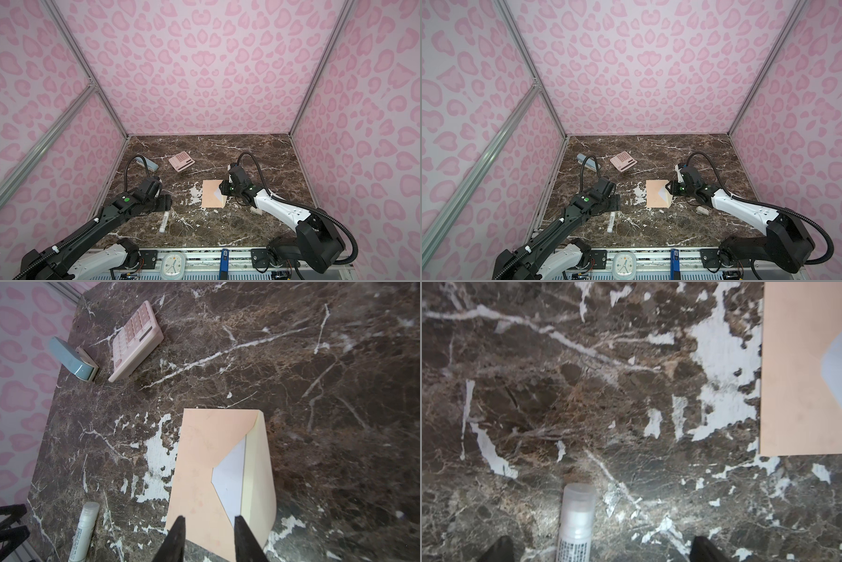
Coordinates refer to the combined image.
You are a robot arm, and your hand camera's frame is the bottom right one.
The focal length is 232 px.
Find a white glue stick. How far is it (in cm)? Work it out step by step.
Pixel: (572, 551)
Endpoints: (556, 552), (589, 556)
Apparent span = sqrt((589 - 556)**2 + (556 - 552)**2) = 33 px
Actual span ~ 2.4 cm
Distance from the camera = focal length * actual span / apparent span = 232 * 2.4 / 33 = 16.9 cm
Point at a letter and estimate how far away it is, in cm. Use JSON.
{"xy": [839, 372], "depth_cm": 22.6}
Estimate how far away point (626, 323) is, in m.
0.191
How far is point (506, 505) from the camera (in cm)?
17.9
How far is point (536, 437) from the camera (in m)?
0.181
